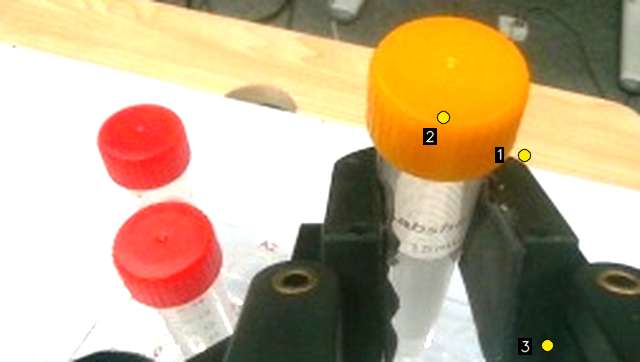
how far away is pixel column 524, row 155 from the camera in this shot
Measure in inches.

Pixel column 524, row 155 sits about 12.8 in away.

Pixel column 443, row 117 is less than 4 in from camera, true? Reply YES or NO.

YES.

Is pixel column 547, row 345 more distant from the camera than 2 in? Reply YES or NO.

YES.

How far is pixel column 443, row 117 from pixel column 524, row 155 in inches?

About 11.6 in apart.

